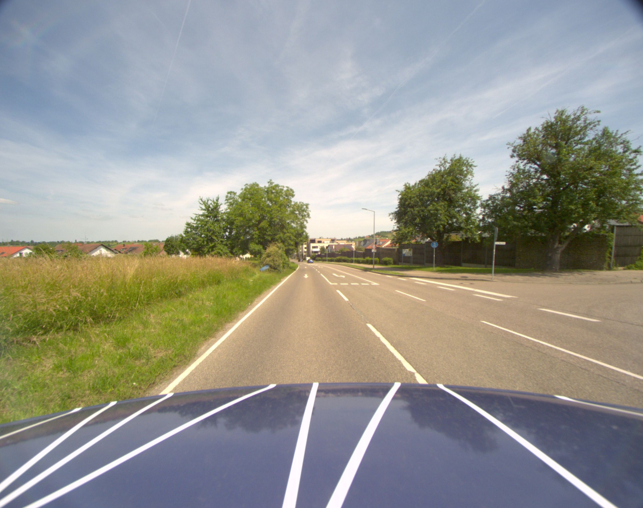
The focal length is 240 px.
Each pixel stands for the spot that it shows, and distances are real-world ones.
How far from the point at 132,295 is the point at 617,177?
25.7 metres

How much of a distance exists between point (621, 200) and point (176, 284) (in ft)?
75.8

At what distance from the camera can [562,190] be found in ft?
58.0

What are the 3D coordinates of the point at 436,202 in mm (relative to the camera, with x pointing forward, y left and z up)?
(25613, -11893, 5294)

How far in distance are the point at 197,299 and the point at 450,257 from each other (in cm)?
3087

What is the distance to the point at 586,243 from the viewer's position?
62.1 ft

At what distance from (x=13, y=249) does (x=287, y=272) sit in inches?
4318

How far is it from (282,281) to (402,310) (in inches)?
441

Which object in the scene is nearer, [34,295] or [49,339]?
[49,339]

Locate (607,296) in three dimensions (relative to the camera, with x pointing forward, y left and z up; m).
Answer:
(10.83, -12.48, -1.88)

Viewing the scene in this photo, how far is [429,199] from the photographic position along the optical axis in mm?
25352

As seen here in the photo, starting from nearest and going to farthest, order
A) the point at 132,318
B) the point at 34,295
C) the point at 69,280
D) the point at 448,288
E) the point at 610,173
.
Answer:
the point at 34,295
the point at 69,280
the point at 132,318
the point at 448,288
the point at 610,173

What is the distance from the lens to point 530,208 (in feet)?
61.7

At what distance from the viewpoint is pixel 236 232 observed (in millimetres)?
29296

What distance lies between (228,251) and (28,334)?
26.1 meters

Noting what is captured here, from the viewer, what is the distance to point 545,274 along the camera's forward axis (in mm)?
17292

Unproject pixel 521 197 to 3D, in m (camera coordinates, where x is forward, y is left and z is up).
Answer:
(17.49, -13.99, 3.94)

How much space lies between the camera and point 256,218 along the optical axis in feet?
94.2

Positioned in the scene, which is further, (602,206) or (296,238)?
(296,238)

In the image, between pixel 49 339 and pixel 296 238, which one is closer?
pixel 49 339

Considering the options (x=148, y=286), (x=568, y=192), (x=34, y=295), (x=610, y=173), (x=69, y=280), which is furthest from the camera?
(x=568, y=192)

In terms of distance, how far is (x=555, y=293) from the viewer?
11.8m

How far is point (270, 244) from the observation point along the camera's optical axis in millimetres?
32005
